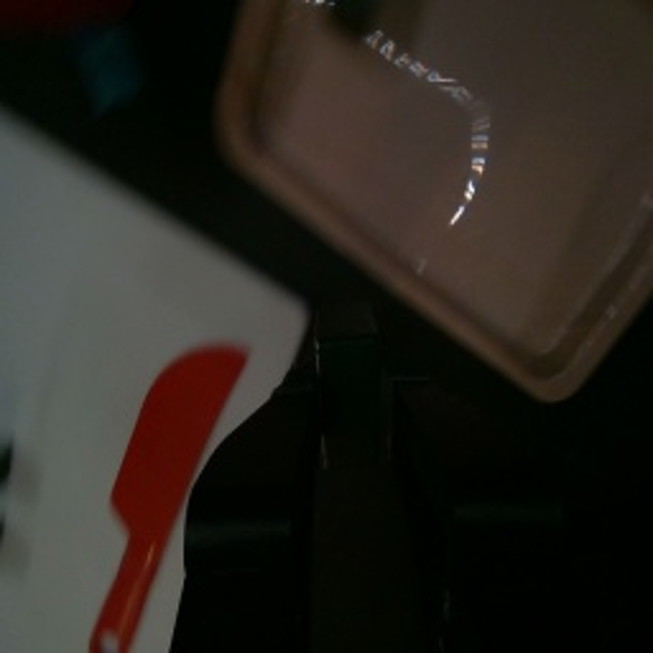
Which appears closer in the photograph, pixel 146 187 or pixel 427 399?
pixel 427 399

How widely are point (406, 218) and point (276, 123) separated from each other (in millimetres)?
78

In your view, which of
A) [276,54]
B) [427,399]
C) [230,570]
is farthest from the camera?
[276,54]

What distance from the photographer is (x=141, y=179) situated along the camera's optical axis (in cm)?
21.4

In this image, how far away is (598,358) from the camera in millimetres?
218

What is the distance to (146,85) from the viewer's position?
20.5 cm

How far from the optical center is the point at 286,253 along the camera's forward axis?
0.715ft

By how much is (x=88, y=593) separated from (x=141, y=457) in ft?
0.28

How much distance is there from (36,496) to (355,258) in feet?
0.75

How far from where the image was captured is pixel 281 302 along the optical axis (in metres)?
0.22

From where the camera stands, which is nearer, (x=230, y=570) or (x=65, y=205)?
(x=230, y=570)

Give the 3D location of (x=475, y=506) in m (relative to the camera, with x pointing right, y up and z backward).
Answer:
(0.026, -0.024, -0.071)

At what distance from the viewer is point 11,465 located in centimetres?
24.6

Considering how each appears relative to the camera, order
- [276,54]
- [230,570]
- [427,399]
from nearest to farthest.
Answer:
[230,570]
[427,399]
[276,54]

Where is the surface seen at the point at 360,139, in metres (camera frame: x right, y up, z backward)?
(0.016, 0.073, -0.207)

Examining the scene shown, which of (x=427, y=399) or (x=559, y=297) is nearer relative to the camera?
(x=427, y=399)

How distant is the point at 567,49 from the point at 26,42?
273 mm

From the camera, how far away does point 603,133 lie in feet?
0.66

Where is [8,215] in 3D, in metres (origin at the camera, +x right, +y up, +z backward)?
(-0.178, 0.047, -0.219)

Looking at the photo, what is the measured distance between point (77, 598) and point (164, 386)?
13.3cm

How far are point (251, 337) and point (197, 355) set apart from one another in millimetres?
33

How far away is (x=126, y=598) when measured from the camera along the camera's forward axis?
0.26 m

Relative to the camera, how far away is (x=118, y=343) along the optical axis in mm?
231
